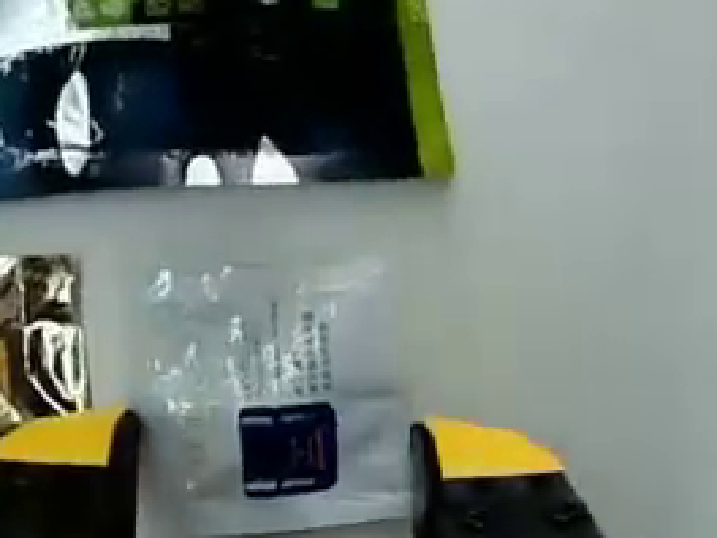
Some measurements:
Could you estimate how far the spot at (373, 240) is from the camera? Close to 5.4 in.
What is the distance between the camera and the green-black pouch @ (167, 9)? Roughly 5.0 in.
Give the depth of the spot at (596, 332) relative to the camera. About 5.7 in from the camera.
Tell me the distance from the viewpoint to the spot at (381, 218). About 5.4 in.
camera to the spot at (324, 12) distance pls 5.4 in or so.
